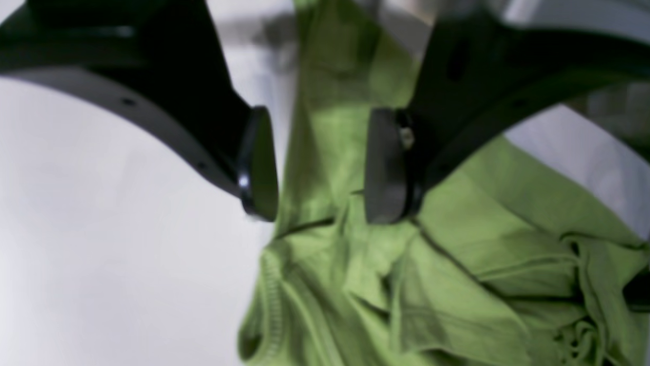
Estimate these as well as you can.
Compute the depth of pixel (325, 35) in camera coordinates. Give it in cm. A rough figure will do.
approximately 16 cm
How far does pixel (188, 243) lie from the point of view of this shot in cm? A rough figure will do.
approximately 13 cm
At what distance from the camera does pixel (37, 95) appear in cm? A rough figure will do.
approximately 11 cm
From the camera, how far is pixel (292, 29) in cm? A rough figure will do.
approximately 16 cm
